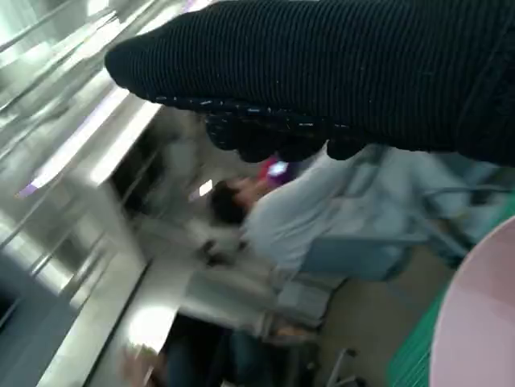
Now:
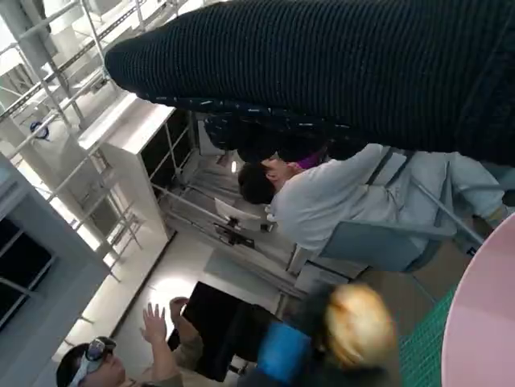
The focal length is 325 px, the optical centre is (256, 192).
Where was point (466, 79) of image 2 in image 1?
on the gripper
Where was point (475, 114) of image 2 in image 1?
on the gripper
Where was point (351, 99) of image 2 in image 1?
on the gripper
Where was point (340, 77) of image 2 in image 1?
on the gripper
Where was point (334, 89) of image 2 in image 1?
on the gripper
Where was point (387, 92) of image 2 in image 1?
on the gripper
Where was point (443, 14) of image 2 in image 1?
on the gripper
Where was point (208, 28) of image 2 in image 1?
on the gripper
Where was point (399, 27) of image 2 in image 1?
on the gripper
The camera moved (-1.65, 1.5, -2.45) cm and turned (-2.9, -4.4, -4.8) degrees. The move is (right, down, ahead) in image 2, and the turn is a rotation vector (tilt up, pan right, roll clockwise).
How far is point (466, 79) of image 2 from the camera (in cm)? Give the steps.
Match in image 1: it moves with the camera, so can't triangulate
Estimated depth: about 6.1 cm
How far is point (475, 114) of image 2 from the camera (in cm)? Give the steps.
Match in image 1: it moves with the camera, so can't triangulate
Estimated depth: about 6.2 cm
